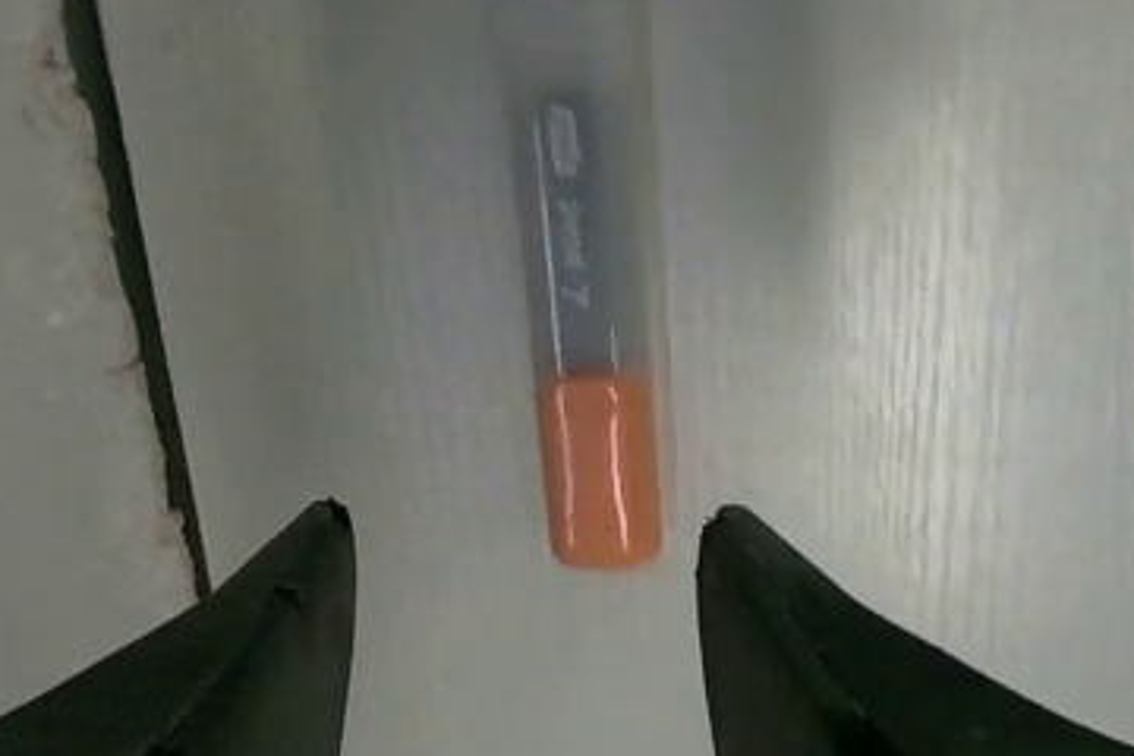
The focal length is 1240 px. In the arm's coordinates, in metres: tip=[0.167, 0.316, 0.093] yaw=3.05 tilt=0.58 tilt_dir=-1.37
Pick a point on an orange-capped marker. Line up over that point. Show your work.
Orange-capped marker: at (584, 322)
Spot straight below the gripper: (631, 304)
Error right in the image: about -0.010 m
Error up in the image: about -0.004 m
Image right, in the arm's axes = (cos(yaw), sin(yaw)) = (cos(3.05), sin(3.05)) = (-0.996, 0.091)
Image up, in the arm's axes = (-sin(yaw), cos(yaw)) = (-0.091, -0.996)
Move = error right * image right + error up * image up = -0.010 * (-0.996, 0.091) + (-0.004) * (-0.091, -0.996) = (0.010, 0.003) m
Goal = tip + move = (0.167, 0.316) + (0.010, 0.003) = (0.177, 0.319) m
Distance to move = sqrt(0.010^2 + 0.003^2) = 0.010 m
Already lined up (within 0.02 m)? 0.010 < 0.02, so yes
